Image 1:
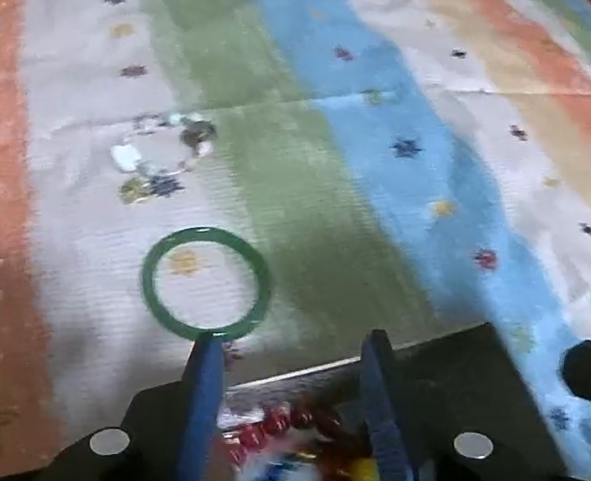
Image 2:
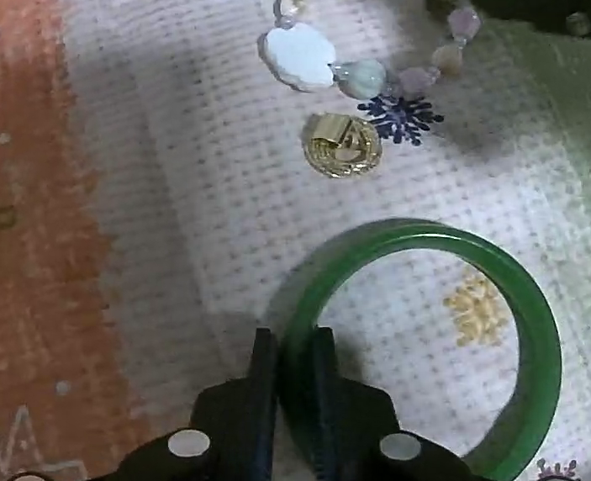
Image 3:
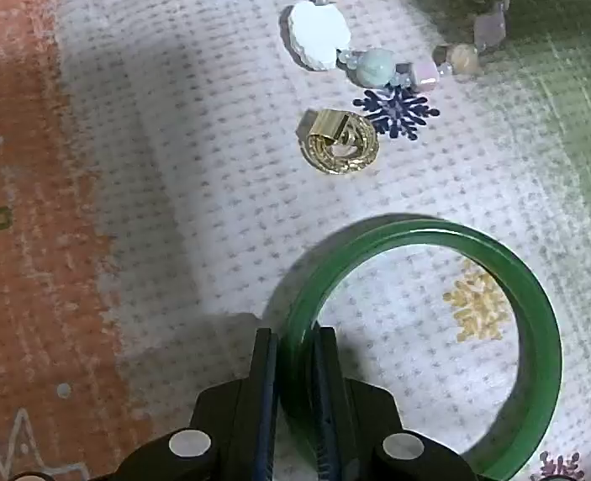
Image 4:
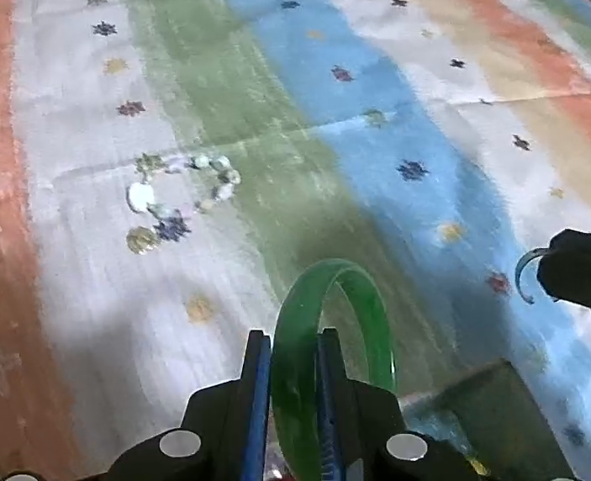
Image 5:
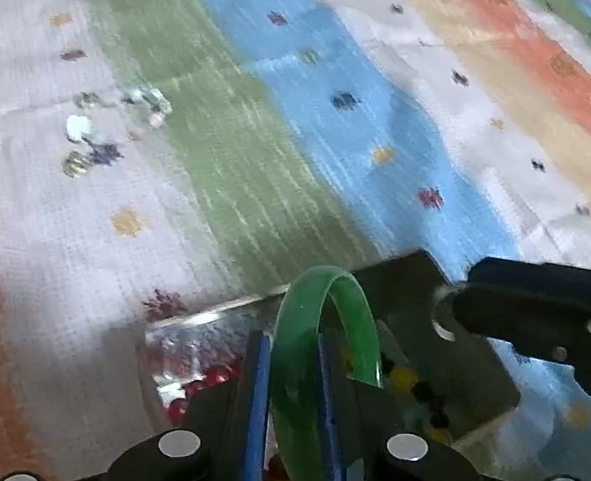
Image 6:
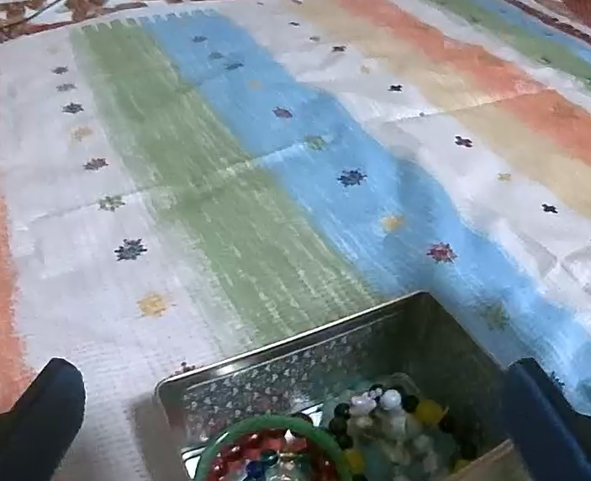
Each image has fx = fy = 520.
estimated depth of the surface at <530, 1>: 97.5 cm.
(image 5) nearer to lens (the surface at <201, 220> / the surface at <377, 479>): The surface at <377, 479>.
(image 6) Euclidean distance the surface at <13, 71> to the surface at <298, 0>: 47.2 cm.
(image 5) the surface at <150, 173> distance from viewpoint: 32.5 cm.
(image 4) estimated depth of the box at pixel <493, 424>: 24.9 cm.
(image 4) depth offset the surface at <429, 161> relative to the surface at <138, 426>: 16.6 cm.
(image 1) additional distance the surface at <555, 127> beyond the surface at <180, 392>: 38.8 cm.
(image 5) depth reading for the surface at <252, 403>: 9.3 cm.
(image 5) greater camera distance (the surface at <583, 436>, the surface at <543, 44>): The surface at <543, 44>.
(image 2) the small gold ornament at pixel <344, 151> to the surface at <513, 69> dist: 6.6 cm.
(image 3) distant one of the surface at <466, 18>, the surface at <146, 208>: The surface at <466, 18>.
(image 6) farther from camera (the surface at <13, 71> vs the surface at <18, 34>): The surface at <18, 34>.
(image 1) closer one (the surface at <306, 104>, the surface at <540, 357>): The surface at <540, 357>.
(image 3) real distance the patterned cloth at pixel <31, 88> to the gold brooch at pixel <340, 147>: 9.2 cm.
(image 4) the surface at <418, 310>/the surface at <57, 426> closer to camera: The surface at <57, 426>.
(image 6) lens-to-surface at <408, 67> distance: 61.6 cm.
